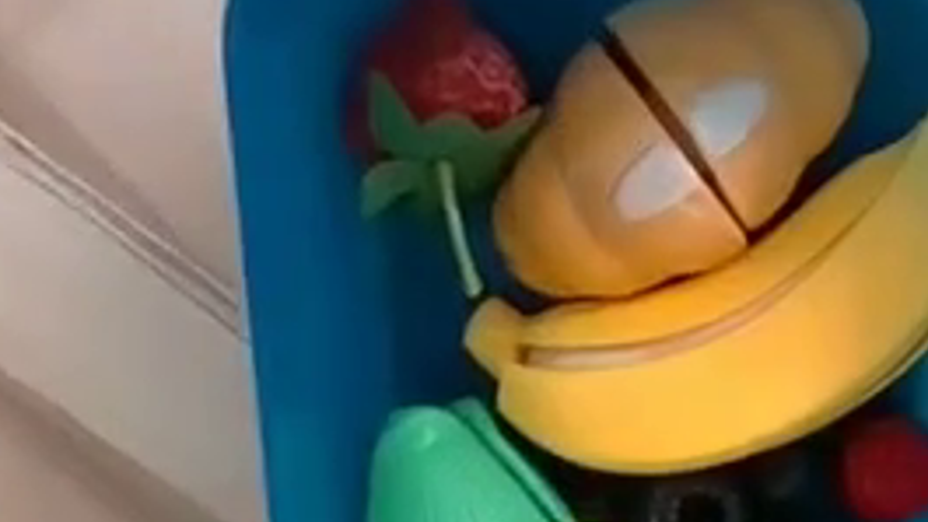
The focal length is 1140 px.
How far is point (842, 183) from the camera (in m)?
0.191
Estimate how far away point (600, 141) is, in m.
0.184
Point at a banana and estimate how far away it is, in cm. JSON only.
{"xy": [663, 380], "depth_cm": 19.4}
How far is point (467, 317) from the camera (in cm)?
22.3
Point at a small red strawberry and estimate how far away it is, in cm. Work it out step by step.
Location: (439, 127)
Edge pixels: (351, 106), (511, 158)
Size in the image = √((511 − 351)² + (158 − 106)²) = 168 px
True size ≈ 2.8 cm
Depth = focal length × true size / size in the image = 1140 × 2.8 / 168 = 19.0 cm
